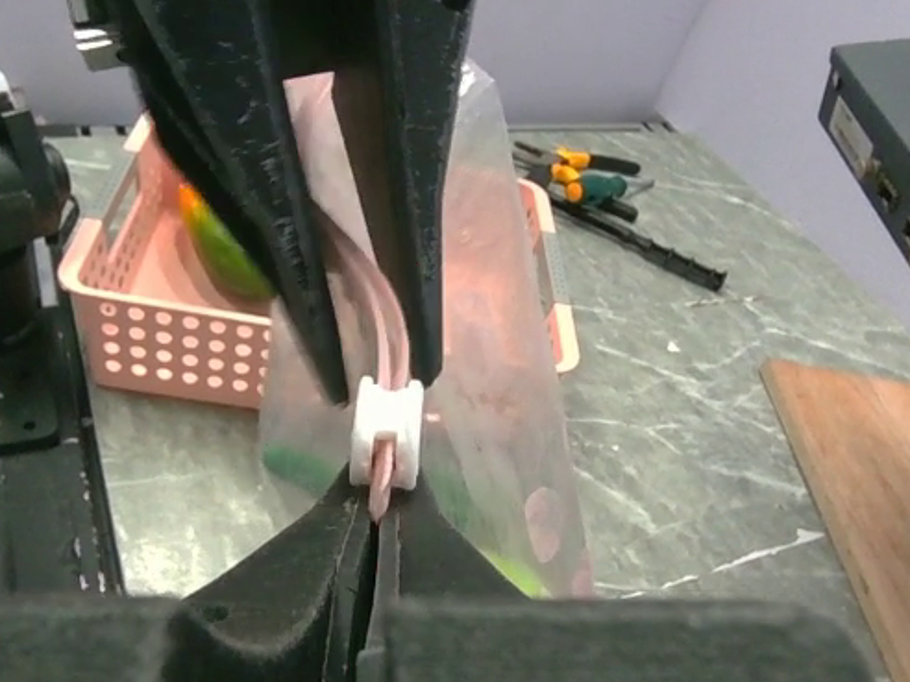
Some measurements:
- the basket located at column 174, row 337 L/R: Left
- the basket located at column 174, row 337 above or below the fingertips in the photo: Above
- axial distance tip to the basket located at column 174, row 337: 0.22 m
